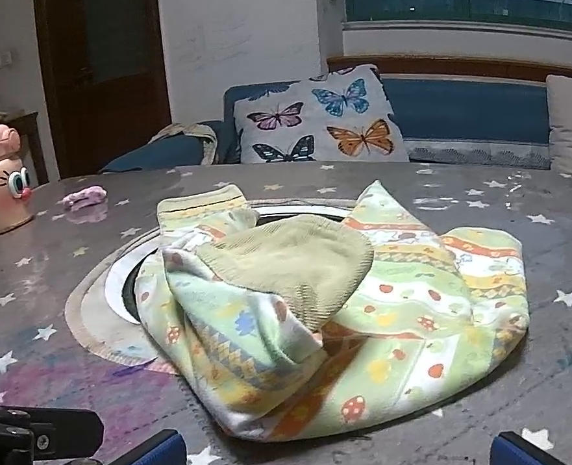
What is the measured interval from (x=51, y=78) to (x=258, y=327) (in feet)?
9.494

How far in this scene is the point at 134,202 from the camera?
0.634m

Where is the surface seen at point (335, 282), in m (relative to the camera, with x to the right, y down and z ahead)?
(0.022, 0.022, 0.209)

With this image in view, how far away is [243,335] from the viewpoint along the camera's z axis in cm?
20.0

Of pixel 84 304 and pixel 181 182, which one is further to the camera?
pixel 181 182

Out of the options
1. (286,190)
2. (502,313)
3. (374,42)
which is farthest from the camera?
(374,42)

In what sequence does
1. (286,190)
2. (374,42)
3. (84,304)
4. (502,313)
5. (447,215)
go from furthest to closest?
(374,42)
(286,190)
(447,215)
(84,304)
(502,313)

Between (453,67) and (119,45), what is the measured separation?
181.5 cm

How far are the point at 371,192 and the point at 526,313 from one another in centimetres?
18.9

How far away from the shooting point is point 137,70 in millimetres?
2569

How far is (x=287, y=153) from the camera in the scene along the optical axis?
173.3 centimetres

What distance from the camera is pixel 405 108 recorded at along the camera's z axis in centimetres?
188.5

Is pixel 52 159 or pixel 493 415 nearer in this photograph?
pixel 493 415

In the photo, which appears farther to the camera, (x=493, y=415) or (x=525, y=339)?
(x=525, y=339)

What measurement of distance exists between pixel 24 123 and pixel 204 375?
295.6cm

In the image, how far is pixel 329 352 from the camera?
23.7 cm

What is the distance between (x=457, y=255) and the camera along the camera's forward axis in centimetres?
36.0

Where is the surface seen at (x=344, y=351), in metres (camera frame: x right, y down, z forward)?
(0.029, 0.060, 0.238)

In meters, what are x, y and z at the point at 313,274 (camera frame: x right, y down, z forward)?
(0.012, 0.019, 0.218)

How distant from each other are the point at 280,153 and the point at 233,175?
1.064 m

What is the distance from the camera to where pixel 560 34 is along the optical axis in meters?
2.126

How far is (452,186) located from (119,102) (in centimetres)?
248.1

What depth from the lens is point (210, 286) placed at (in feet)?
0.795
